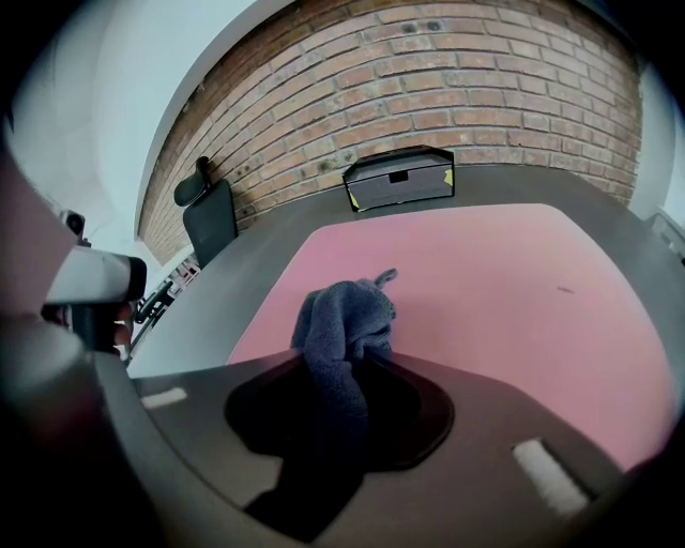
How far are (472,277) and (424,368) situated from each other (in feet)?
0.36

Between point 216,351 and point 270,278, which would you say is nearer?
point 216,351

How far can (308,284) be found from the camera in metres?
0.19

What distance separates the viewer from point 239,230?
0.86m

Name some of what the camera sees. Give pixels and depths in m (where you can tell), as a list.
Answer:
- black box (398, 177): 0.255 m
- dark blue-grey cloth (345, 316): 0.101 m
- brick wall (428, 87)
- small dark fleck (564, 289)
- dark chair (211, 224): 0.653 m

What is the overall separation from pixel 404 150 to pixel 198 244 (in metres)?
1.09

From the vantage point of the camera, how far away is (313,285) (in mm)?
189

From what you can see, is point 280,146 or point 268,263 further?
point 280,146

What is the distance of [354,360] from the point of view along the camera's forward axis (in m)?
0.09

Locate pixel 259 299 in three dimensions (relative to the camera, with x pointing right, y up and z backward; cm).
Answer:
(-11.3, -4.2, -20.3)

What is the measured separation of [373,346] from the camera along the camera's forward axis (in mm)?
94

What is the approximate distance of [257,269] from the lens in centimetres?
27.1

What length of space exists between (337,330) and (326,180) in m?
0.58

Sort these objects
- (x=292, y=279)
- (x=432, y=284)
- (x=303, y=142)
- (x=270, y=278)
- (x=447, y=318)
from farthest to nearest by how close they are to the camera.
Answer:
(x=303, y=142) > (x=270, y=278) > (x=292, y=279) > (x=432, y=284) > (x=447, y=318)

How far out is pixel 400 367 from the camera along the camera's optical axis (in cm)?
6.5

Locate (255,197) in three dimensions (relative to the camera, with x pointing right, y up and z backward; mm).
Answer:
(-415, 337, -677)

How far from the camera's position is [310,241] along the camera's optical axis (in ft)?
0.91
